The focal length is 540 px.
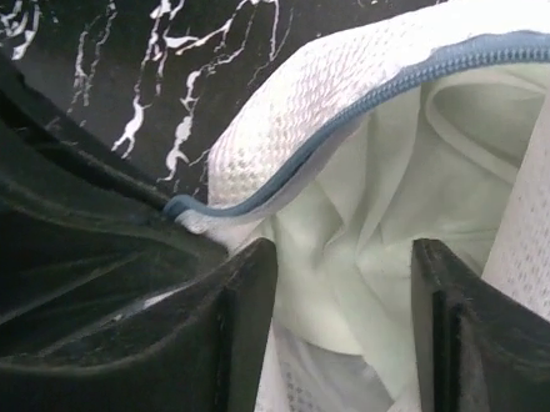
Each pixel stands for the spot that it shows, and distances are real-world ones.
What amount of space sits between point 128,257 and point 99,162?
2.8cm

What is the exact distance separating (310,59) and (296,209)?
0.179 feet

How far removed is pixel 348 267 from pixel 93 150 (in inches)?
3.68

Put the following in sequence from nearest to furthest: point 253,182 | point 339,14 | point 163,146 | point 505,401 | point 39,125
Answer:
point 505,401 < point 39,125 < point 253,182 < point 339,14 < point 163,146

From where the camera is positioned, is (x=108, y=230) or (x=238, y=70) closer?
(x=108, y=230)

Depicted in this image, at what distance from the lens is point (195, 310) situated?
3.72 inches

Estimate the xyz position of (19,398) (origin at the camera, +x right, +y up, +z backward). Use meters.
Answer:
(-0.020, -0.015, -0.047)

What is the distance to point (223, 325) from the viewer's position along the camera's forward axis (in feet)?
0.32

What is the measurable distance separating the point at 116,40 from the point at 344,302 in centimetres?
20.4

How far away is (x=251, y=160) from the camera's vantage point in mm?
161

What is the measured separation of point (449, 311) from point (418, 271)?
38mm

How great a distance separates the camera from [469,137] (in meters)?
0.18

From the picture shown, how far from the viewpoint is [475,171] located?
0.18m

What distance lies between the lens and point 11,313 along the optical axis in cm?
14.5

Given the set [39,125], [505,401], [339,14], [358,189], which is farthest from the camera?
[339,14]

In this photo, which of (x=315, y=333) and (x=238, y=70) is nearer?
(x=315, y=333)

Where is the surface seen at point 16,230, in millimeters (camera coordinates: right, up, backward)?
(-58, -5, -136)

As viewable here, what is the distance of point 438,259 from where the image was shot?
0.389 ft

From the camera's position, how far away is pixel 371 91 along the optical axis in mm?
122

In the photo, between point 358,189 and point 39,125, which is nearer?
point 39,125

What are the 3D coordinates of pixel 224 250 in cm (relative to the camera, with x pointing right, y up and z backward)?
(-1.5, -1.4, -18.2)

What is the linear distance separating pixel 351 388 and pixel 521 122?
0.11m

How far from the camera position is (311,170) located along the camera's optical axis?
146 mm
